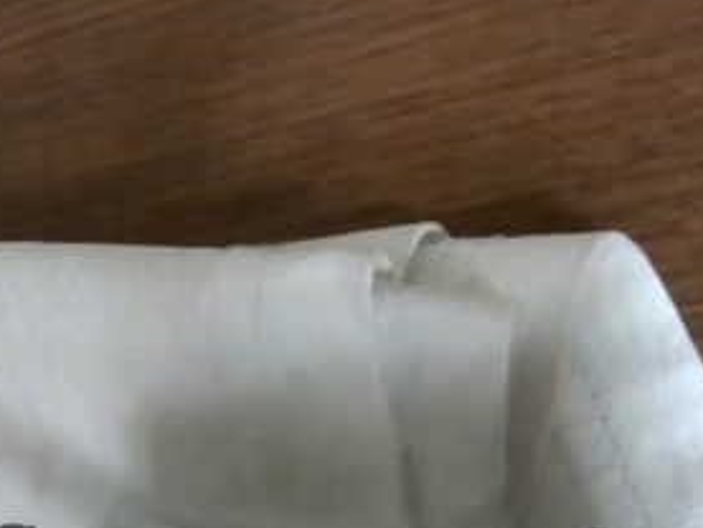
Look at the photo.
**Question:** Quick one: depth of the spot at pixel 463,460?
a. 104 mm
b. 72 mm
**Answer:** a

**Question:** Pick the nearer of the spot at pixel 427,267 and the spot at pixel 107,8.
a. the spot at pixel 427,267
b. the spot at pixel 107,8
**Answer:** a

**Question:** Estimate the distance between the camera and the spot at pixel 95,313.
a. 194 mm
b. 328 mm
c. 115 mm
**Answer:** c

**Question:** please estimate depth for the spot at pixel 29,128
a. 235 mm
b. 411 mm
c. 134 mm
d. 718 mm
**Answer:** c

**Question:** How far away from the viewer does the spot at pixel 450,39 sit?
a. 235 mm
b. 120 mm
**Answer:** b

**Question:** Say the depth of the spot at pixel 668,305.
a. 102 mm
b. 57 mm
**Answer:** a

